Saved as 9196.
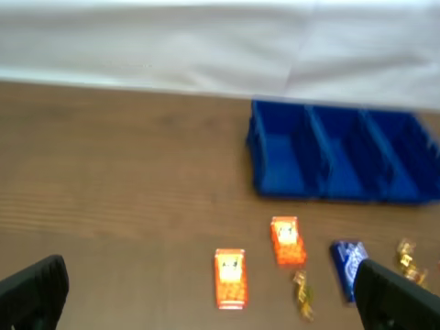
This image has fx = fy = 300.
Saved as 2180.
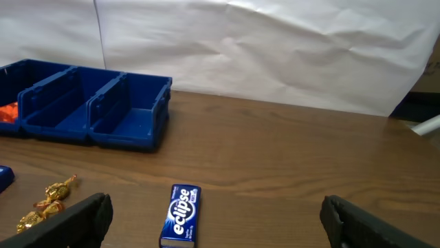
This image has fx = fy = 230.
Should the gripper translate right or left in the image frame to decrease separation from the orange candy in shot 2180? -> left
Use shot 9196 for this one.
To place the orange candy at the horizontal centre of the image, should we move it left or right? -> left
